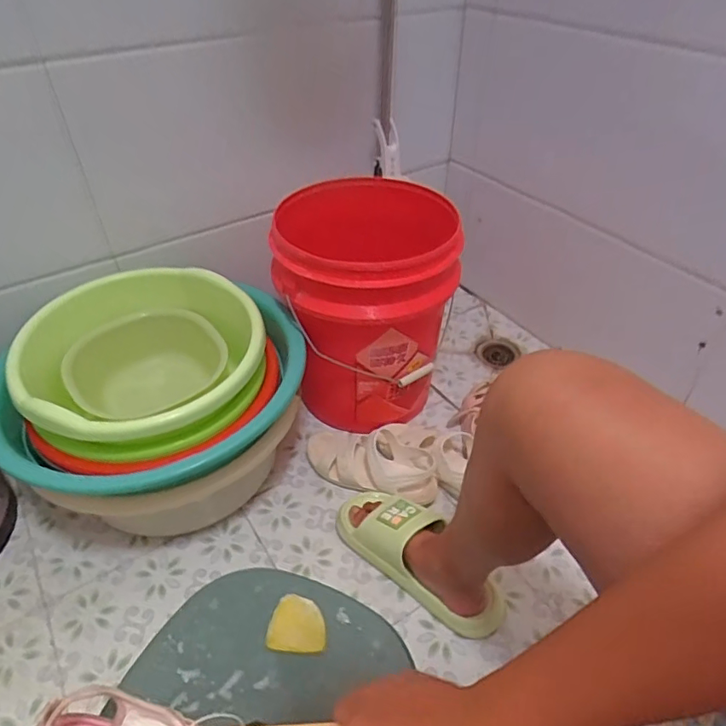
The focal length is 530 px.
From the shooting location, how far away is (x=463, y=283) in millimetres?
1397

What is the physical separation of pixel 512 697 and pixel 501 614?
492 mm

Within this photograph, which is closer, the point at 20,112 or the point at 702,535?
the point at 702,535

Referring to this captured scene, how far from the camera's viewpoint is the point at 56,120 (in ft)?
2.766

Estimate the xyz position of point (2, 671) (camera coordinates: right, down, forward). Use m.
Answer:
(-0.483, 0.414, 0.711)

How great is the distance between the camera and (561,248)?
114.5 cm

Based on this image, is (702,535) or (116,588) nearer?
(702,535)

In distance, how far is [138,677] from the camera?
44.2 cm

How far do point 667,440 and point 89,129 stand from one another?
3.001ft

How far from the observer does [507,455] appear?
0.449 m

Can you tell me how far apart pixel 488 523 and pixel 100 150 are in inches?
32.66

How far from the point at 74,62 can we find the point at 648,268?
0.983 metres

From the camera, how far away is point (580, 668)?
283 mm

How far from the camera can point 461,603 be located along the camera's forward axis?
0.728 metres

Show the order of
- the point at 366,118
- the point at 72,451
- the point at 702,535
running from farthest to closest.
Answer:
the point at 366,118, the point at 72,451, the point at 702,535

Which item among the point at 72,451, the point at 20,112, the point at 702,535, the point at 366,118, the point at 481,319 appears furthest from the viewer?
the point at 481,319

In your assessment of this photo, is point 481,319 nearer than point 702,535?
No

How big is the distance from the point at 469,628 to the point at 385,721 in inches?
18.61

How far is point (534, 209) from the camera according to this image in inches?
45.29

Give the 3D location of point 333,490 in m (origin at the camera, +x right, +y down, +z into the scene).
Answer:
(-0.051, 0.222, 0.926)

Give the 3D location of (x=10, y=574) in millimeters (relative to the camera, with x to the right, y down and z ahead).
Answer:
(-543, 326, 817)

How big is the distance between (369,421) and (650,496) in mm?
678

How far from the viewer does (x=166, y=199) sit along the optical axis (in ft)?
3.073
